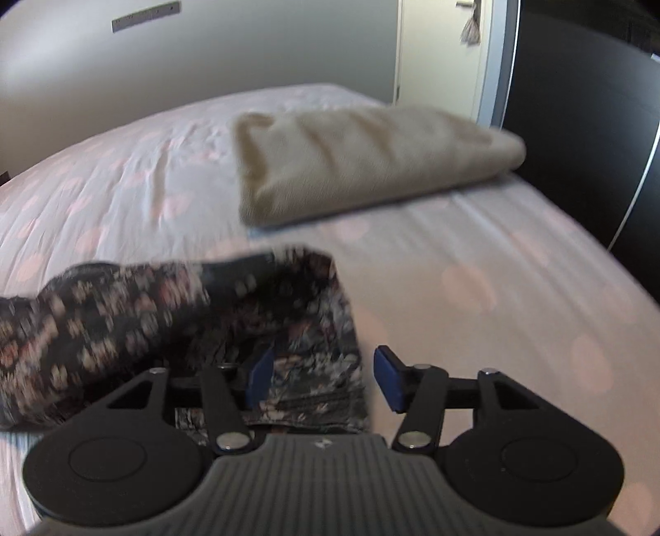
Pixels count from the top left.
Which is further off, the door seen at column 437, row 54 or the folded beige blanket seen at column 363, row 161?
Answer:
The door, I'd say.
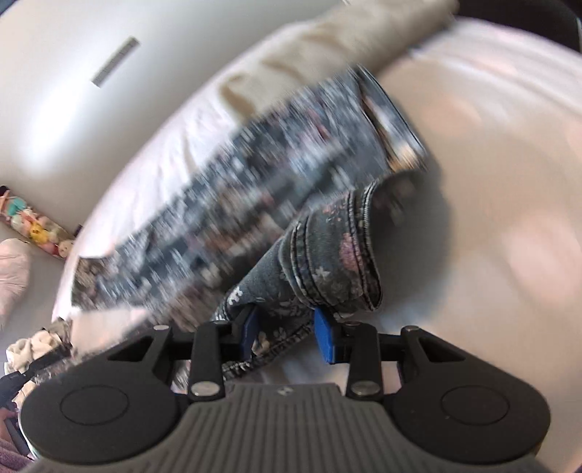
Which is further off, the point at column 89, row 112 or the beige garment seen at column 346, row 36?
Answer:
The point at column 89, row 112, I'd say.
